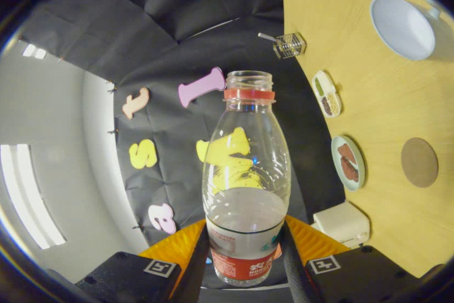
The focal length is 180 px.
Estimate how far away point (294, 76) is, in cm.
73.8
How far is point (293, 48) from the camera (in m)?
0.49
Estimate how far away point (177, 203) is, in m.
0.97
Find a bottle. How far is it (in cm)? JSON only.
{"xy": [248, 156], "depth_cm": 9.5}
